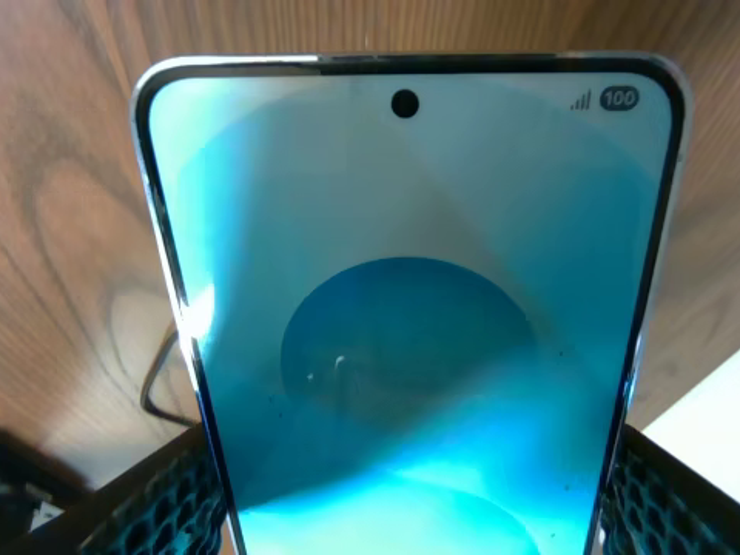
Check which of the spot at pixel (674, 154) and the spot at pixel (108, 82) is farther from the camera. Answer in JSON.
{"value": "spot at pixel (108, 82)"}
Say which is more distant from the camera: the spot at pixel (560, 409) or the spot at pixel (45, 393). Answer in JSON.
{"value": "spot at pixel (45, 393)"}
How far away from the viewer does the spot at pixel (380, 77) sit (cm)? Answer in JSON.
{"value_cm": 6.4}
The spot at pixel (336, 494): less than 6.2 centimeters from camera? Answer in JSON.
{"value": false}
